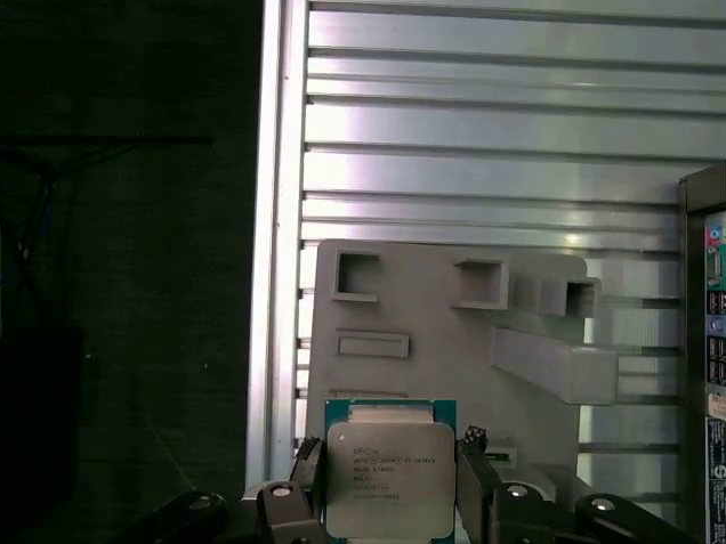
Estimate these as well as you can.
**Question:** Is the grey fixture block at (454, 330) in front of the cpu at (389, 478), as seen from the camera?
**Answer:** No.

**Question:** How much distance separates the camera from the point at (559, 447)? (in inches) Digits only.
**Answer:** 14.1

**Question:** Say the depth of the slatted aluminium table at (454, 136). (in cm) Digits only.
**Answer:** 37.4

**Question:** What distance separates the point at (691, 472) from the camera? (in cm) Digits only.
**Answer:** 35.1

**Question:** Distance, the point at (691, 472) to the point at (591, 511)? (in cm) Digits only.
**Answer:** 33.5

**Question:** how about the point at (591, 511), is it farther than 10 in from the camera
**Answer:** No.

